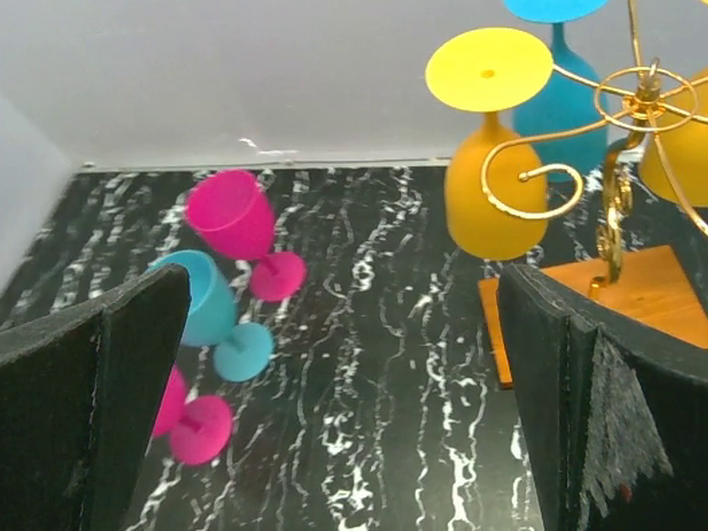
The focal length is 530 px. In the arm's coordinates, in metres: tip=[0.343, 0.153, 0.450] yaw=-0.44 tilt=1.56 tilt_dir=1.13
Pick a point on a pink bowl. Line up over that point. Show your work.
Pink bowl: pixel (243, 236)
Where the gripper would land: (476, 518)
Offset right in the picture ≈ -0.198 m
Offset up in the picture ≈ 0.254 m
Picture right, in the arm's axes = (cos(yaw), sin(yaw)) = (cos(-0.44), sin(-0.44)) = (0.905, -0.426)
Picture up, in the arm's axes = (-sin(yaw), cos(yaw)) = (0.426, 0.905)
Move = offset right · picture right + offset up · picture up = -0.198 · (0.905, -0.426) + 0.254 · (0.426, 0.905) = (-0.071, 0.314) m
Goal = tip + move = (0.343, 0.153) + (-0.071, 0.314) = (0.272, 0.467) m
Distance to move = √((-0.071)² + 0.314²) = 0.322 m
Lined up before moving (within 0.02 m)? 0.322 ≥ 0.02, so no
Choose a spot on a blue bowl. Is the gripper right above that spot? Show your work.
Blue bowl: pixel (211, 322)
Where the gripper would land: (476, 518)
Offset right in the picture ≈ -0.223 m
Offset up in the picture ≈ 0.160 m
Picture right, in the arm's axes = (cos(yaw), sin(yaw)) = (cos(-0.44), sin(-0.44)) = (0.905, -0.426)
Picture up, in the arm's axes = (-sin(yaw), cos(yaw)) = (0.426, 0.905)
Move = offset right · picture right + offset up · picture up = -0.223 · (0.905, -0.426) + 0.160 · (0.426, 0.905) = (-0.134, 0.240) m
Goal = tip + move = (0.343, 0.153) + (-0.134, 0.240) = (0.209, 0.393) m
Distance to move = √((-0.134)² + 0.240²) = 0.275 m
Lined up (within 0.02 m)? 0.275 ≥ 0.02, so no
